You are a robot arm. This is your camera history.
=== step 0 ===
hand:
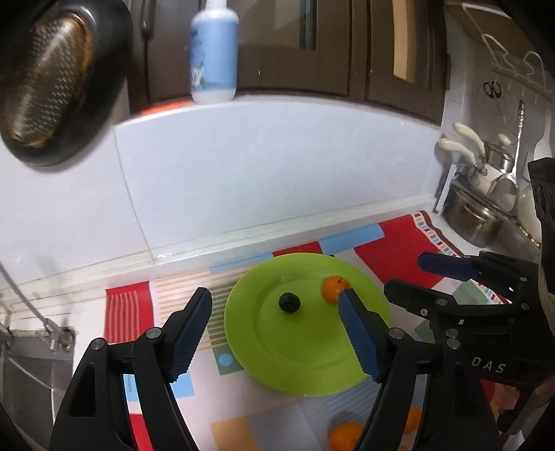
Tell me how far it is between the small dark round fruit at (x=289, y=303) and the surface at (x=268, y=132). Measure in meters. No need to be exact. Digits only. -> 0.22
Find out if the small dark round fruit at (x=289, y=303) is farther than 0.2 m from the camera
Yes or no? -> Yes.
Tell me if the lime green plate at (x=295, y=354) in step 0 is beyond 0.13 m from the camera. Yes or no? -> Yes.
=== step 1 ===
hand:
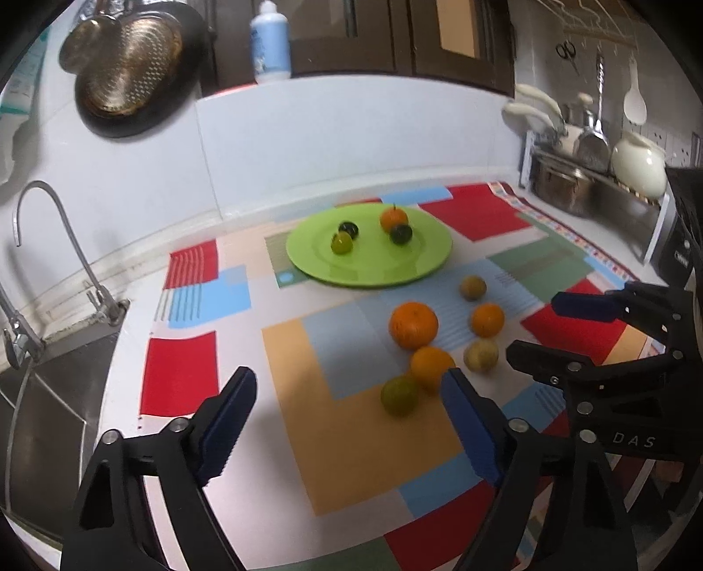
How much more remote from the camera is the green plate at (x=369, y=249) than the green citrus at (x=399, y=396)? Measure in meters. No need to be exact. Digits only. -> 0.18
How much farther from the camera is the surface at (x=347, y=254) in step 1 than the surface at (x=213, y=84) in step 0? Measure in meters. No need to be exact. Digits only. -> 0.15
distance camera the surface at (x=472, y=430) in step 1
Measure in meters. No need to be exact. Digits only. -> 0.08
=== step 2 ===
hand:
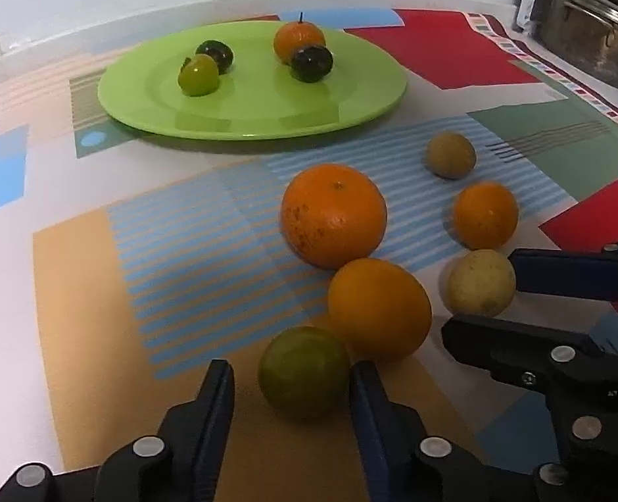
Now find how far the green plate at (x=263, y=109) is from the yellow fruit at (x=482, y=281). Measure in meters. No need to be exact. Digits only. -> 0.17
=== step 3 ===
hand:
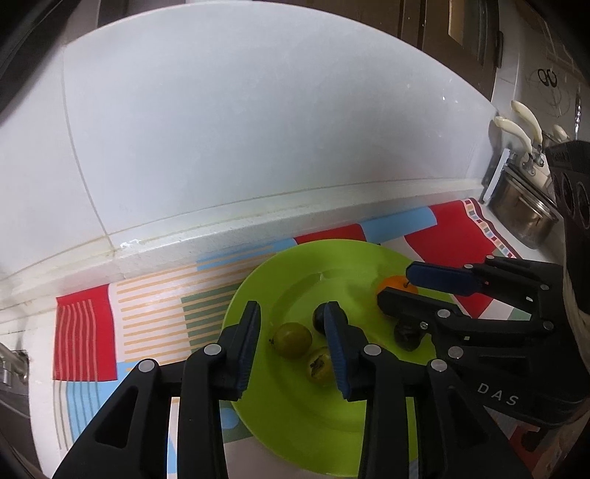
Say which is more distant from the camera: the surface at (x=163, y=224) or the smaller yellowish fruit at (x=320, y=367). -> surface at (x=163, y=224)
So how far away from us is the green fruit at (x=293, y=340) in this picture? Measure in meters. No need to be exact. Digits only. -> 0.15
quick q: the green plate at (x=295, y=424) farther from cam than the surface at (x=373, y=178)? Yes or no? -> No.
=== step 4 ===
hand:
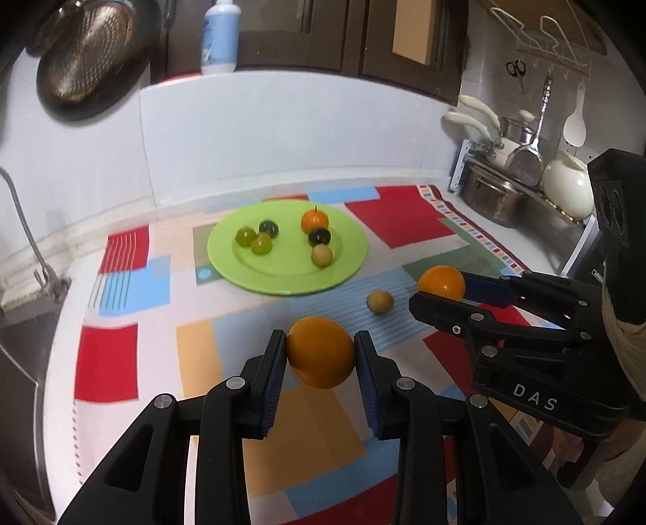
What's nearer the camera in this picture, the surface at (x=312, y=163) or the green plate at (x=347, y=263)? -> green plate at (x=347, y=263)
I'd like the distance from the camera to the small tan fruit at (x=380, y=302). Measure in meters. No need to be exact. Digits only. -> 0.26
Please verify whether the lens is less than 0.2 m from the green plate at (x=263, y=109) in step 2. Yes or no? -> No.
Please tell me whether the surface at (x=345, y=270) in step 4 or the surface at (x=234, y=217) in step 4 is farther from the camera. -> surface at (x=234, y=217) in step 4
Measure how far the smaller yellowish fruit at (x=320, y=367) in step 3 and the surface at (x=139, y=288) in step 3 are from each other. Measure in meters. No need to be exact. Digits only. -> 0.18
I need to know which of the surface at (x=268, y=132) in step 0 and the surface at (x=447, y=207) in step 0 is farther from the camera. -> surface at (x=447, y=207) in step 0
